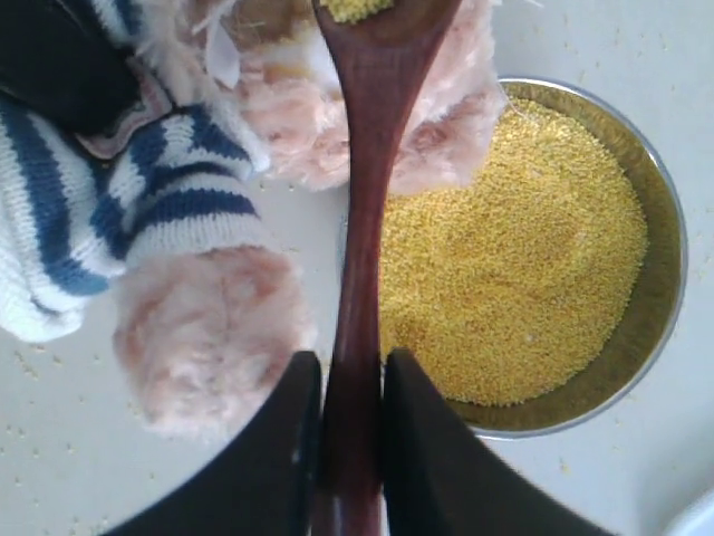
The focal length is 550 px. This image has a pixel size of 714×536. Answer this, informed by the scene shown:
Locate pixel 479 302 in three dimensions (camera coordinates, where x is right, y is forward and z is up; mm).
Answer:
(52, 232, -24)

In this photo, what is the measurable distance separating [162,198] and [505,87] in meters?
0.147

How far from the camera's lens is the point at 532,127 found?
0.230 m

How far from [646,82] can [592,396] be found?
0.170 meters

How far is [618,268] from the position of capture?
237 millimetres

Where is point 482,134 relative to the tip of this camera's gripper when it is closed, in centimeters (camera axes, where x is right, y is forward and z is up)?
(3.8, 4.3, 6.4)

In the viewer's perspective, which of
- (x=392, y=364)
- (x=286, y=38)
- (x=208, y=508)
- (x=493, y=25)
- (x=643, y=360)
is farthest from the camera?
(x=493, y=25)

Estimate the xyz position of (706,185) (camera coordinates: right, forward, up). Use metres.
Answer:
(0.186, 0.293, 0.031)

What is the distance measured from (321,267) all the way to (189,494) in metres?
0.200

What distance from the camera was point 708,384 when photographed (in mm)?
293

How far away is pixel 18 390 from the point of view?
24.8 centimetres

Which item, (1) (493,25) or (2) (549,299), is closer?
(2) (549,299)

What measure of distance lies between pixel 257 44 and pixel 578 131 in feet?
0.506

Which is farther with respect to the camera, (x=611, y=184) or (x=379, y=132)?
(x=611, y=184)

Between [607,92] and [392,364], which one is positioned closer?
[392,364]

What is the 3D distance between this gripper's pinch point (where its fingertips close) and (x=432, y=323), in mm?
109

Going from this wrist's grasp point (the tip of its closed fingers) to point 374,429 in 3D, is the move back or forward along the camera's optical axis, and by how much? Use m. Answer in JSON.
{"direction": "back", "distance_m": 0.019}

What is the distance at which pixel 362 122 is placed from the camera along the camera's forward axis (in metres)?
0.109

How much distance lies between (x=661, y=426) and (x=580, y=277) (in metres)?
0.114

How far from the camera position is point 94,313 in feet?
0.828

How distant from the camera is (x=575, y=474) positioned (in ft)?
0.927

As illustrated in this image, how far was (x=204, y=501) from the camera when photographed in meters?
0.065

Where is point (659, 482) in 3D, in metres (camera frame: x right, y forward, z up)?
(0.159, 0.289, -0.124)

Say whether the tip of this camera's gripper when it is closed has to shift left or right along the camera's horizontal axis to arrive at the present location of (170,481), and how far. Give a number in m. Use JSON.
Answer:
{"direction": "left", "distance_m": 0.084}

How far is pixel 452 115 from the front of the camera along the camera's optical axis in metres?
0.157

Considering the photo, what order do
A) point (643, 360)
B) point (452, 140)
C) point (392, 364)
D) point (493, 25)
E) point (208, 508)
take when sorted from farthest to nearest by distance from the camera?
point (493, 25), point (643, 360), point (452, 140), point (392, 364), point (208, 508)

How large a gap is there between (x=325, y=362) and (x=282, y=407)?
17.7 cm
